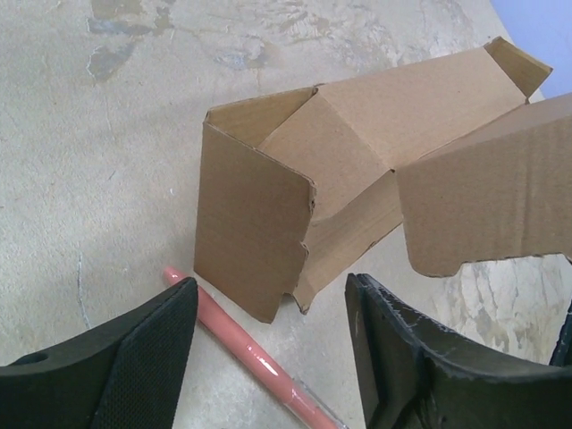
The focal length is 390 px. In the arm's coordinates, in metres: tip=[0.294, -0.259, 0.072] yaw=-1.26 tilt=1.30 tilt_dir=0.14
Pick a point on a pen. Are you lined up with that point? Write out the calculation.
Pen: pixel (235, 339)
Where the gripper would land if lowered vertically: (219, 304)
Offset right in the image ~ 0.007 m
Offset up in the image ~ -0.017 m
Image right, in the arm's axes = (cos(yaw), sin(yaw)) = (cos(-1.26), sin(-1.26)) = (0.306, -0.952)
Image up, in the arm's axes = (-sin(yaw), cos(yaw)) = (0.952, 0.306)
Move = offset right * image right + offset up * image up = 0.007 * (0.306, -0.952) + (-0.017) * (0.952, 0.306) = (-0.014, -0.012) m
New position = tip + move = (0.294, -0.259) + (-0.014, -0.012) = (0.280, -0.271) m
Distance to move = sqrt((-0.014)**2 + (-0.012)**2) = 0.018 m
Lined up (within 0.02 m)? 0.018 < 0.02, so yes
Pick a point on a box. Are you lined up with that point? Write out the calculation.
Box: pixel (416, 145)
Where the gripper would land if lowered vertically: (219, 304)
Offset right in the image ~ 0.048 m
Offset up in the image ~ 0.059 m
Image right, in the arm's axes = (cos(yaw), sin(yaw)) = (cos(-1.26), sin(-1.26)) = (0.306, -0.952)
Image up, in the arm's axes = (-sin(yaw), cos(yaw)) = (0.952, 0.306)
Move = offset right * image right + offset up * image up = 0.048 * (0.306, -0.952) + 0.059 * (0.952, 0.306) = (0.071, -0.028) m
New position = tip + move = (0.294, -0.259) + (0.071, -0.028) = (0.365, -0.287) m
Distance to move = sqrt(0.071**2 + (-0.028)**2) = 0.076 m
Lined up (within 0.02 m)? 0.076 >= 0.02, so no
